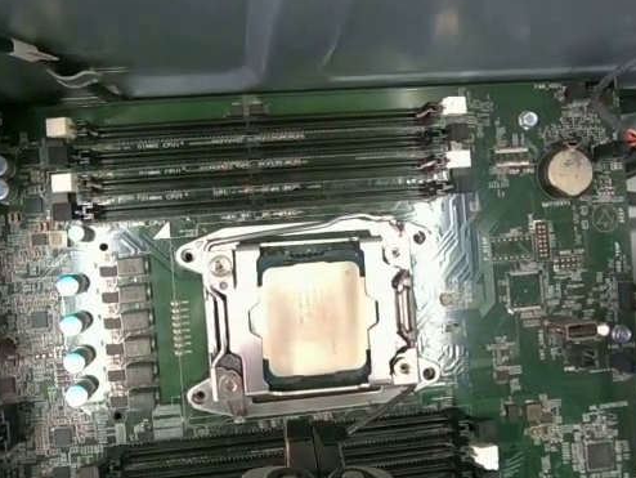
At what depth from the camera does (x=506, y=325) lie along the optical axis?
221 millimetres

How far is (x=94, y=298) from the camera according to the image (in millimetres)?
192

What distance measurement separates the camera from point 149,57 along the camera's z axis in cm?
17.0

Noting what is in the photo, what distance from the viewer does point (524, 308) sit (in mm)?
222

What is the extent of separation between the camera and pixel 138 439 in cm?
19.4

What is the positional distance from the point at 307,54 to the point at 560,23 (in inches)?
3.24

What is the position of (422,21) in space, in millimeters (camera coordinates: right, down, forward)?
(32, -66, 158)

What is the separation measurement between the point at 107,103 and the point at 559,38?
16.7cm

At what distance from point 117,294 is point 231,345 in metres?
0.048

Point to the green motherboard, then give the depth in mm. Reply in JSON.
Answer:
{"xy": [541, 357], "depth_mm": 223}

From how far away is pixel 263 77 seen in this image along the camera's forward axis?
194mm

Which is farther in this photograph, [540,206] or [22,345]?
[540,206]

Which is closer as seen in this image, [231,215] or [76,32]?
[76,32]

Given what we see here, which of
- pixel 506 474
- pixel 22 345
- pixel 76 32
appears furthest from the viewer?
pixel 506 474

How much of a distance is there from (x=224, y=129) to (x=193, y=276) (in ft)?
0.194

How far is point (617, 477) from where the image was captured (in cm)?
22.8

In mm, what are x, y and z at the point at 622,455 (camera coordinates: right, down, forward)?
(132, 94, 229)

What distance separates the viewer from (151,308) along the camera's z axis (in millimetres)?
195
